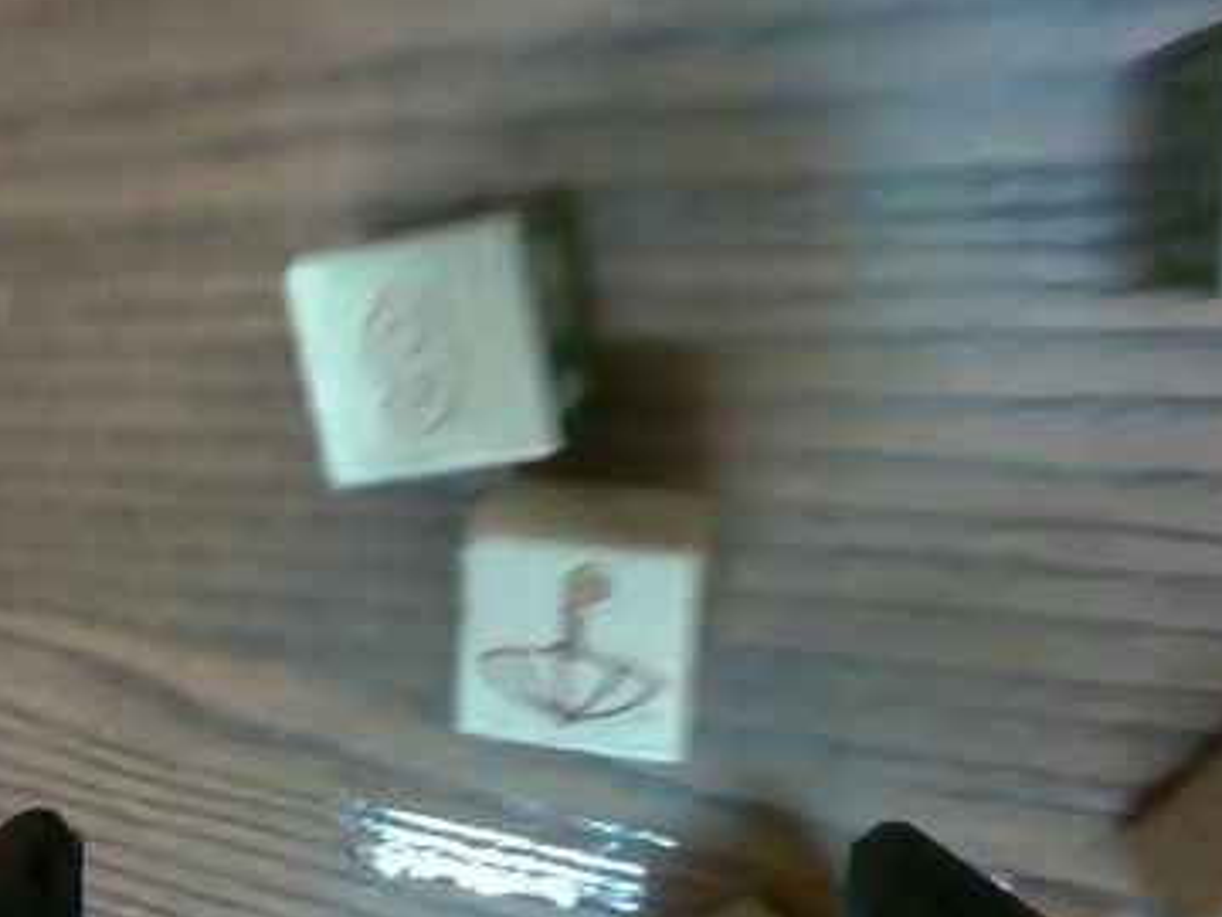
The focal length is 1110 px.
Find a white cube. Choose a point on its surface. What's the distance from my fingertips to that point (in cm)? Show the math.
Where the fingertips would meet: pixel (490, 875), depth ≈ 9.5 cm
White cube: pixel (582, 548), depth ≈ 14.1 cm
Ahead = object depth − fingertip depth = 14.1 − 9.5 = 4.6 cm
Right of the fingertips ≈ 1.2 cm
Down from the fingertips ≈ -2.5 cm
Distance = √(ahead² + right² + down²) = √(4.6² + 1.2² + (-2.5)²) = 5.4 cm
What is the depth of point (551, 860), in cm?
18.6
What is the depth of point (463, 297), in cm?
13.7
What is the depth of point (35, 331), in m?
0.190
